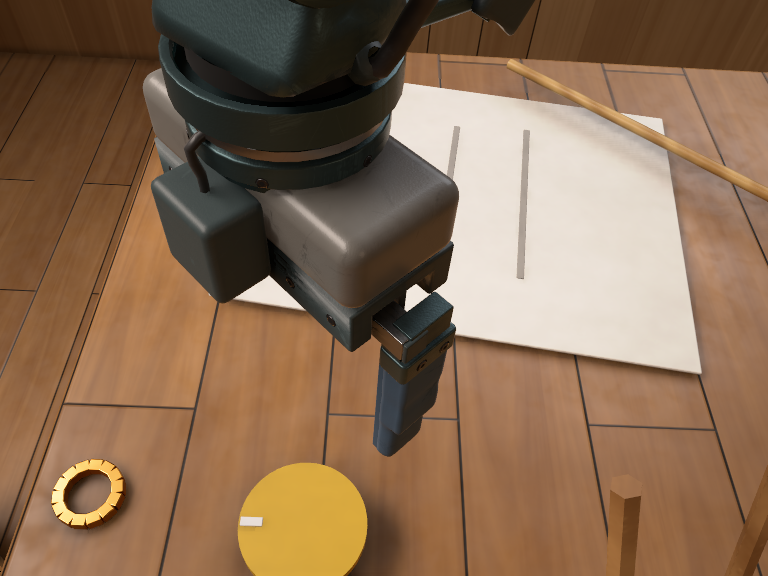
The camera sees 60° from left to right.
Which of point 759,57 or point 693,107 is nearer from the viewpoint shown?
point 693,107

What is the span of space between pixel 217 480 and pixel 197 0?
47.1 centimetres

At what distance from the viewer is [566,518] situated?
1.839 ft

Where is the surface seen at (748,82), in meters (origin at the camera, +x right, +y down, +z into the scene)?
(0.528, -0.298, 0.966)

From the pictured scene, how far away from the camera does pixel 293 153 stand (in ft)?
0.600

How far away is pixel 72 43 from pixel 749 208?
2.065 meters

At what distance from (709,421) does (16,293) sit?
151.4 centimetres

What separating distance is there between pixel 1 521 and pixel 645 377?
47.20 inches

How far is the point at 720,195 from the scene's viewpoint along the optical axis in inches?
32.09

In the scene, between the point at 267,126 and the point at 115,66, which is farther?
the point at 115,66

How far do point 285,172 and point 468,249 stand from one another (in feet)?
1.824

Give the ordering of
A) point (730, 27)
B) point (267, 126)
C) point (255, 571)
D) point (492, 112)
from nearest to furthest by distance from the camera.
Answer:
point (267, 126) → point (255, 571) → point (492, 112) → point (730, 27)

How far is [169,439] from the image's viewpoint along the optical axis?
0.586 m

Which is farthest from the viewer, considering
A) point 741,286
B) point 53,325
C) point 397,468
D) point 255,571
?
point 53,325

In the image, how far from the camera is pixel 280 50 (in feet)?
0.521

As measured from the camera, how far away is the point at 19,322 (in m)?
1.525

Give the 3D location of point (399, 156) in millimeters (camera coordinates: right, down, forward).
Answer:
(5, -41, 205)

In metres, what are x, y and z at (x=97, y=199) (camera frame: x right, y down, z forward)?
(-0.763, -0.236, 1.774)

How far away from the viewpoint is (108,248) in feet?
5.487

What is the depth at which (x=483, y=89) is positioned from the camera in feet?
3.030

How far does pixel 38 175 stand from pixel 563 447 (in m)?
1.705

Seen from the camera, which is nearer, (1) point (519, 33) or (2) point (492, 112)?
(2) point (492, 112)

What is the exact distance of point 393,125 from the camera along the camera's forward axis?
85.4 cm
